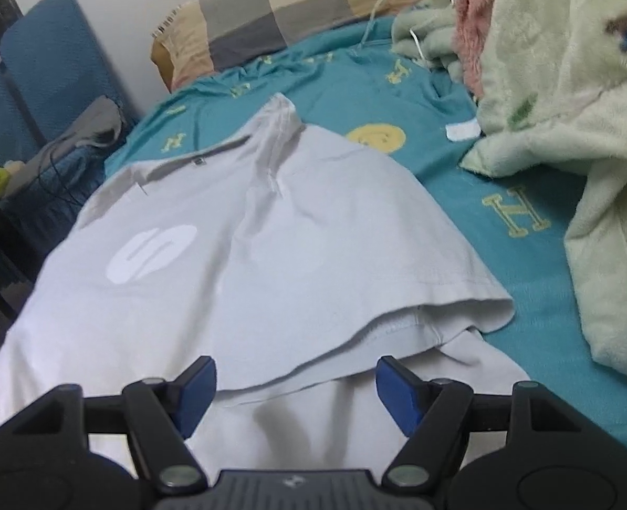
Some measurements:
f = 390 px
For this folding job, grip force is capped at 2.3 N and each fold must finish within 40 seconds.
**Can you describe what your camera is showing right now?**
A white shirt is spread out, partly folded, on a teal sheet with yellow designs. Pale green fuzzy fabric lies on the right, a checked item is at the back, and blue furniture stands on the left. My black gripper with blue finger pads is at the bottom of the view.

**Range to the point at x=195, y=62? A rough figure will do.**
82cm

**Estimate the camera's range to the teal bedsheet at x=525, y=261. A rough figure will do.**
24cm

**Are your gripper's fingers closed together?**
No, the two fingers are apart.

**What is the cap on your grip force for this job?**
My grip force is capped at 2.3 N.

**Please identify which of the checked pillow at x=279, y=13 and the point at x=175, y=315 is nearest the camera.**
The point at x=175, y=315

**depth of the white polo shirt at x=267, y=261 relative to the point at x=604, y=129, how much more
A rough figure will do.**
12cm

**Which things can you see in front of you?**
I can see a white shirt, a teal sheet with yellow designs, pale green fuzzy fabric, a checked item, some pink fabric and blue furniture.

